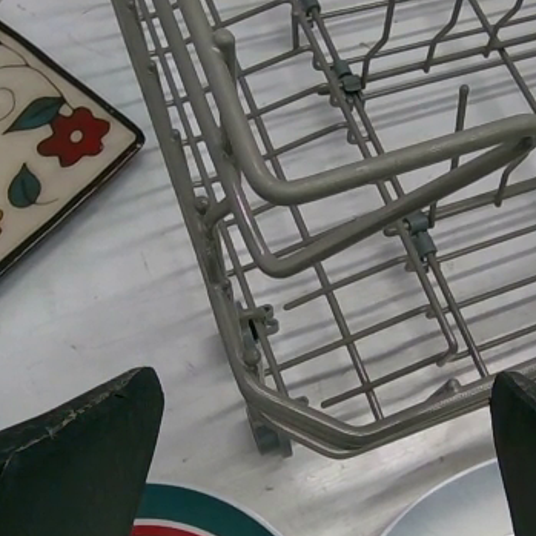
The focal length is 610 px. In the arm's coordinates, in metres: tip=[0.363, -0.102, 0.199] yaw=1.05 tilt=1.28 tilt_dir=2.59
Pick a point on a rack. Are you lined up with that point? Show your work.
Rack: pixel (397, 160)
Where the gripper would land if lowered straight down: (313, 426)
Offset right in the image ~ 0.010 m
Offset up in the image ~ 0.030 m
Image right, in the arm's axes = (cos(yaw), sin(yaw)) = (cos(1.05), sin(1.05)) = (0.498, 0.867)
Image up, in the arm's axes = (-sin(yaw), cos(yaw)) = (-0.867, 0.498)
Move = offset right * image right + offset up * image up = 0.010 * (0.498, 0.867) + 0.030 * (-0.867, 0.498) = (-0.021, 0.024) m
Target = tip + move = (0.363, -0.102) + (-0.021, 0.024) = (0.342, -0.078) m
Length of the move = sqrt((-0.021)**2 + 0.024**2) = 0.032 m
Lined up (within 0.02 m)? 0.032 >= 0.02, so no
